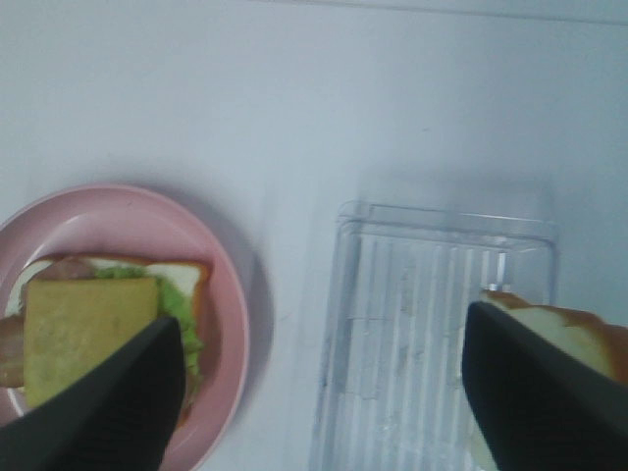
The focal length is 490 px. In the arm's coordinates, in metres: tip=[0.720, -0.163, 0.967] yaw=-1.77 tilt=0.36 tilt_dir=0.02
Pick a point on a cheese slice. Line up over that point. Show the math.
Cheese slice: pixel (79, 319)
Where the gripper would land: (331, 256)
Error right in the image ~ -0.160 m
Error up in the image ~ -0.040 m
Image right, in the arm's axes = (cos(yaw), sin(yaw)) = (cos(-1.77), sin(-1.77)) = (-0.198, -0.980)
Image up, in the arm's axes = (-sin(yaw), cos(yaw)) = (0.980, -0.198)
Move = error right * image right + error up * image up = -0.160 * (-0.198, -0.980) + (-0.040) * (0.980, -0.198) = (-0.008, 0.165) m
Goal = tip + move = (0.720, -0.163) + (-0.008, 0.165) = (0.712, 0.002) m
Distance to move = sqrt((-0.008)**2 + 0.165**2) = 0.165 m
Lined up before moving (within 0.02 m)? 0.165 >= 0.02, so no
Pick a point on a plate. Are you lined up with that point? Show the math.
Plate: pixel (119, 220)
Where the gripper would land: (331, 256)
Error right in the image ~ -0.150 m
Error up in the image ~ 0.024 m
Image right, in the arm's axes = (cos(yaw), sin(yaw)) = (cos(-1.77), sin(-1.77)) = (-0.198, -0.980)
Image up, in the arm's axes = (-sin(yaw), cos(yaw)) = (0.980, -0.198)
Move = error right * image right + error up * image up = -0.150 * (-0.198, -0.980) + 0.024 * (0.980, -0.198) = (0.053, 0.142) m
Goal = tip + move = (0.720, -0.163) + (0.053, 0.142) = (0.773, -0.021) m
Distance to move = sqrt(0.053**2 + 0.142**2) = 0.152 m
Lined up (within 0.02 m)? 0.152 >= 0.02, so no
